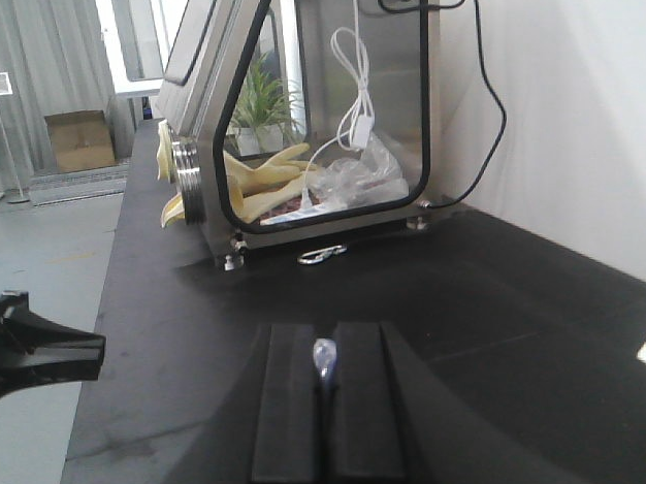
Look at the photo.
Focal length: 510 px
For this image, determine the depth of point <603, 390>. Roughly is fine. 21 inches
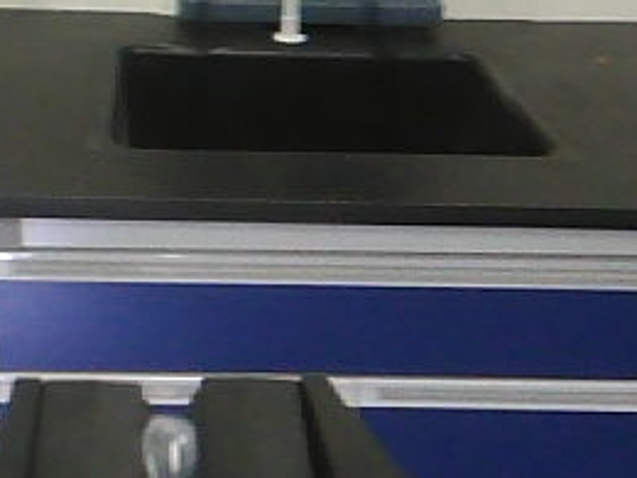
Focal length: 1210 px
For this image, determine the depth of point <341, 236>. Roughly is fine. 49 inches
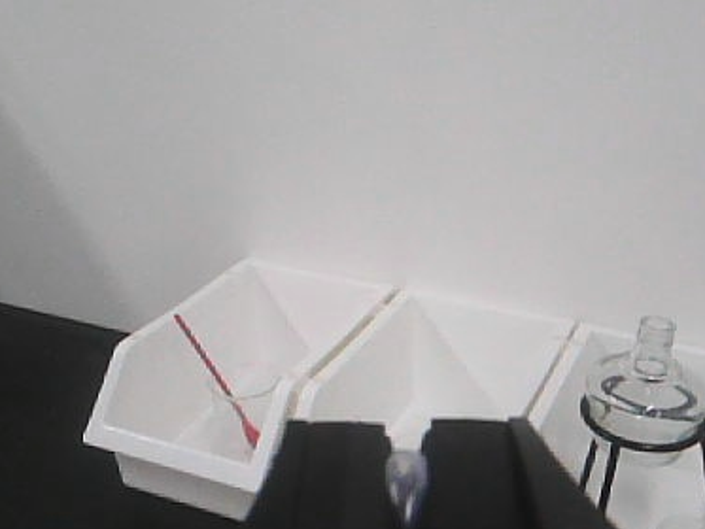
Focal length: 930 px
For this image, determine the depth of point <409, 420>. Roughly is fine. 32 inches
